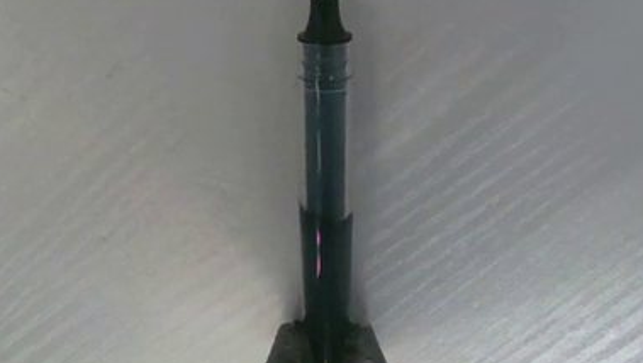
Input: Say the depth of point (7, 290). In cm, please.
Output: 14.9 cm.
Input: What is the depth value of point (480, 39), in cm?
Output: 12.5 cm.
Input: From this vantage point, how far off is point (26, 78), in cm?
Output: 13.1 cm.
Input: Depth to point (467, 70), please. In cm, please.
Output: 12.8 cm.
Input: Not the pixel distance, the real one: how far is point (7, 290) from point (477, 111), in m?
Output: 0.100 m.
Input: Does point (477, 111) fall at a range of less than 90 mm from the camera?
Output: Nope.
